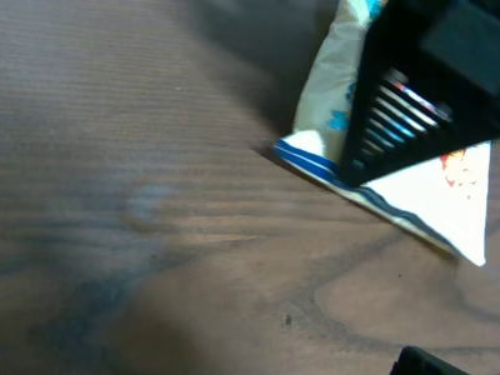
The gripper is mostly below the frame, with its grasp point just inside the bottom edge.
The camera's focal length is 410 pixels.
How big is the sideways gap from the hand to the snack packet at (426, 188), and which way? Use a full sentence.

The sideways correction needed to align the end effector with the snack packet at (426, 188) is 5.3 inches to the right.

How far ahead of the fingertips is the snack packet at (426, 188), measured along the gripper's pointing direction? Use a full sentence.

In the pointing direction, the distance still to close between the jaws and the snack packet at (426, 188) is 5.7 inches.

